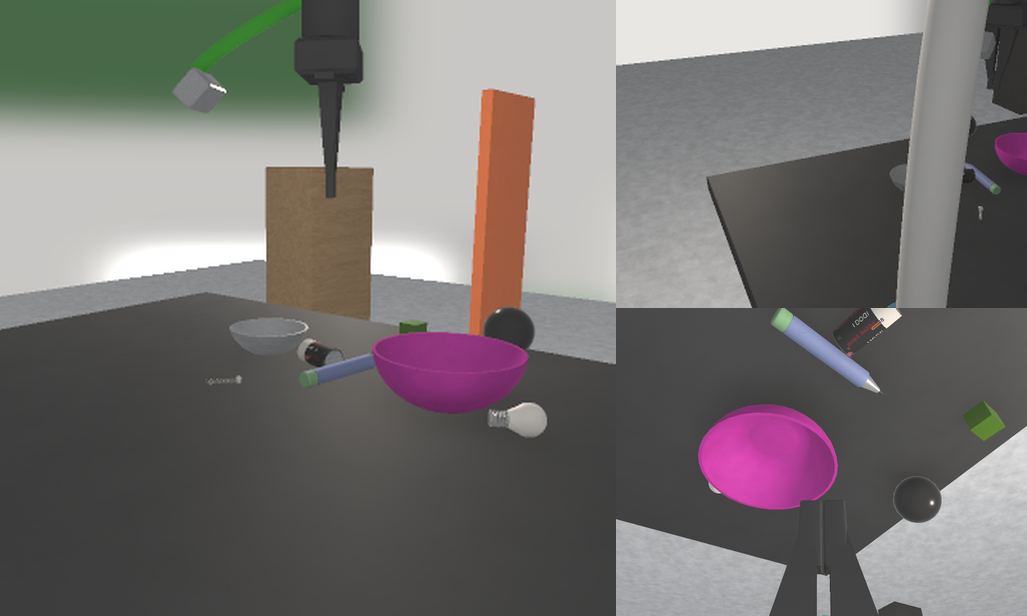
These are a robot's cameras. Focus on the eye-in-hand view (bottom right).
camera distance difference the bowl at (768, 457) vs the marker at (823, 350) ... 105 mm
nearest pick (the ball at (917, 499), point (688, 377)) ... point (688, 377)
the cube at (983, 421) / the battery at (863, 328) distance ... 155 mm
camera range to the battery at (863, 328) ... 246 mm
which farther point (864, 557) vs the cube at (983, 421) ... point (864, 557)
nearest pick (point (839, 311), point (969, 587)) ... point (839, 311)
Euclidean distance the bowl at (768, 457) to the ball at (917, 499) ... 178 mm
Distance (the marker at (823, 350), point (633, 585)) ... 2629 mm
